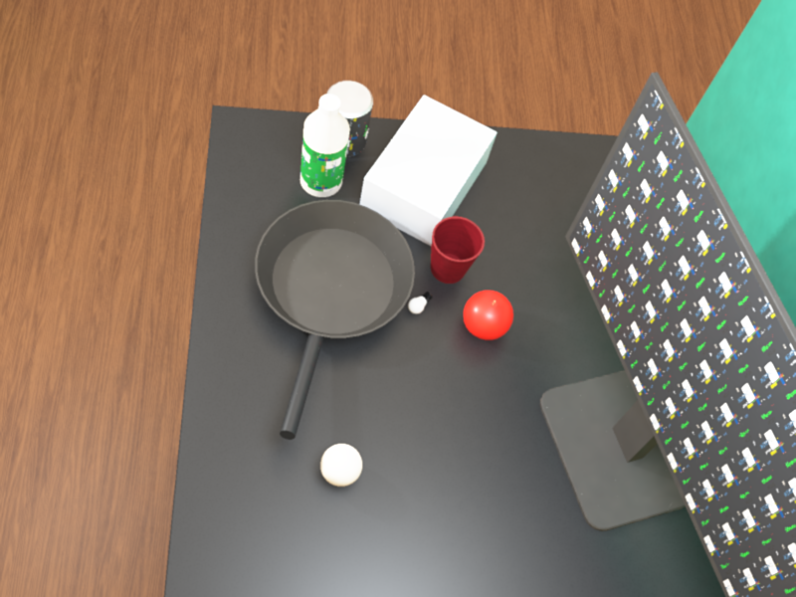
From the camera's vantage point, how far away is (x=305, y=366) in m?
1.38

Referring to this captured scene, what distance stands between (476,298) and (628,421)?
0.923 feet

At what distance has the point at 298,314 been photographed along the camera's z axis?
4.848 feet

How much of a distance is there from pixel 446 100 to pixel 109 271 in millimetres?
1002

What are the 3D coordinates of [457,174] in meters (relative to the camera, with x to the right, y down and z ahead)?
(0.093, -0.194, 1.544)

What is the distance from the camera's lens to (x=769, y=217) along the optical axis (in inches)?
55.73

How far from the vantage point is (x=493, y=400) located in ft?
4.78

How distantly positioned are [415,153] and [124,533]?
3.352 ft

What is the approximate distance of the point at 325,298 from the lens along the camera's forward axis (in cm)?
149.8

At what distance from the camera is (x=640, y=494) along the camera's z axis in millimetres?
1407

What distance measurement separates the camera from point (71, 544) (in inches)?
78.01

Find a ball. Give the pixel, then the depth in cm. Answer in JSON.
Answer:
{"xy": [341, 465], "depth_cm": 132.1}

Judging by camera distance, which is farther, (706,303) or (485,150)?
(485,150)

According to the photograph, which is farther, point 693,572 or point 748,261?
point 693,572

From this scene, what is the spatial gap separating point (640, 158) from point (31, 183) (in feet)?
5.45

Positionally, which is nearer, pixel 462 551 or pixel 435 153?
pixel 462 551

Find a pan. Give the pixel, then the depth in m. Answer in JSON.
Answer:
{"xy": [331, 279], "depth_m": 1.515}

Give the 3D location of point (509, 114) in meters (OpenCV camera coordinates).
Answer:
(0.303, -0.498, 2.675)

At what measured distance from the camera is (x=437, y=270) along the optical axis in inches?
59.73
